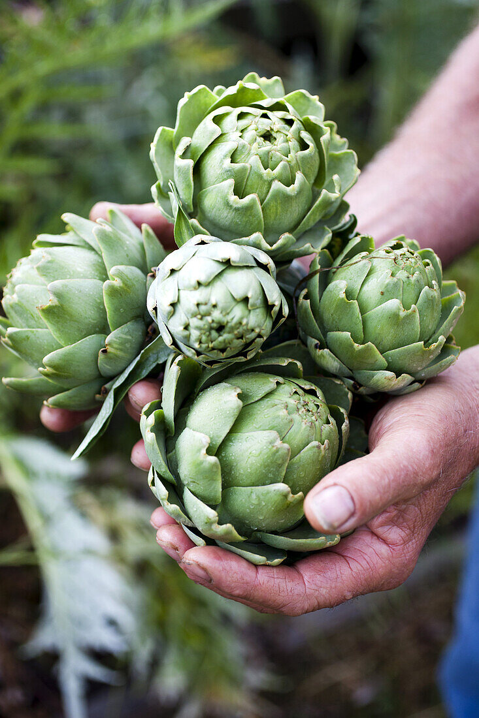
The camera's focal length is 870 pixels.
The z-distance from the camera to the artichoke at column 246, row 452 is 14 in.
The artichoke at column 246, row 452 is approximately 3 in in width.
The artichoke leaf at column 122, row 387 lies at roughly 16 in from the camera.
